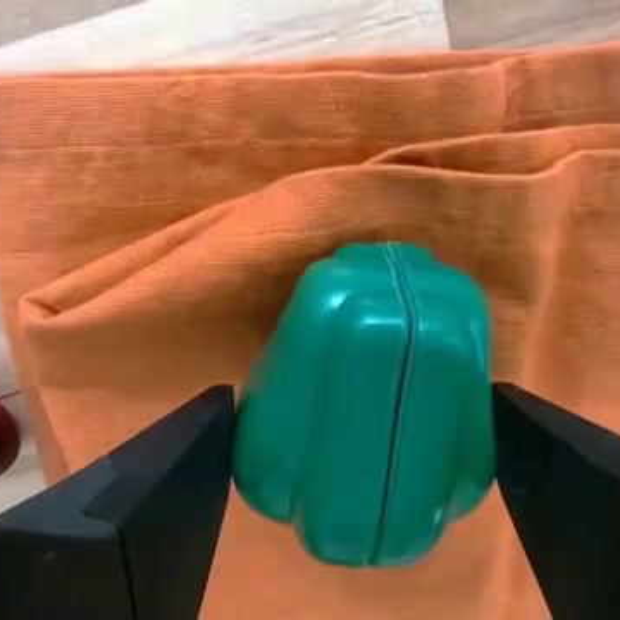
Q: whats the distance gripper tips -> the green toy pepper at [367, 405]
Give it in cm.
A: 2.6
